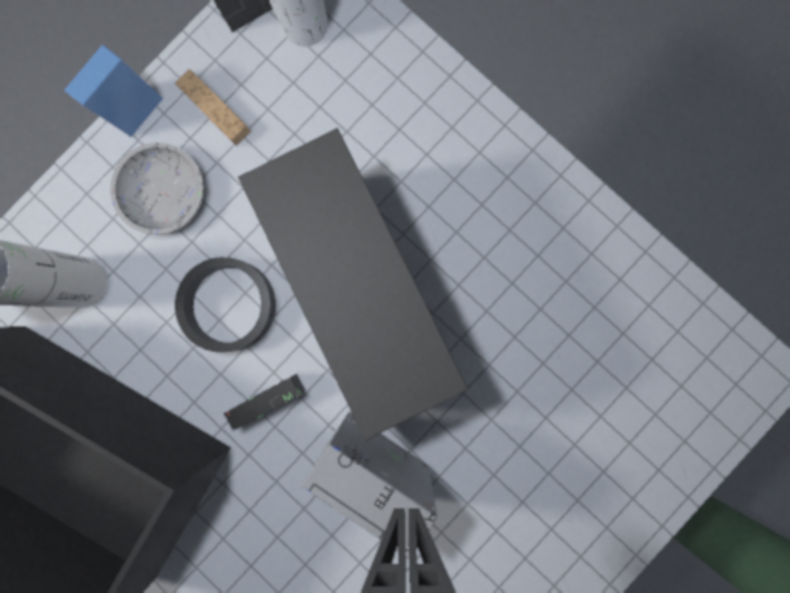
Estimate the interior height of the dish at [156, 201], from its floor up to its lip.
around 0.7 inches
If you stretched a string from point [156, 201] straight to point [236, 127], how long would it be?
around 4.5 inches
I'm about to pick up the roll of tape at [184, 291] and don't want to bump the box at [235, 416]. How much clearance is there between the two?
around 1.8 inches
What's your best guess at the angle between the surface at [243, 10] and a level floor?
around 90°
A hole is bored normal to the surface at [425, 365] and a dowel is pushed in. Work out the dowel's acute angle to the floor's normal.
around 0°
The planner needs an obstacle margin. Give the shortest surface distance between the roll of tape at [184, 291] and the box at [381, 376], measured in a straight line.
around 1.6 inches
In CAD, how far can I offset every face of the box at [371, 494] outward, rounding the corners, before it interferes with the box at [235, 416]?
around 1.9 inches
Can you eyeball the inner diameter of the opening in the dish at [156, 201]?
around 3.3 inches
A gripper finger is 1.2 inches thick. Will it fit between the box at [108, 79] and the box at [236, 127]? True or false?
false
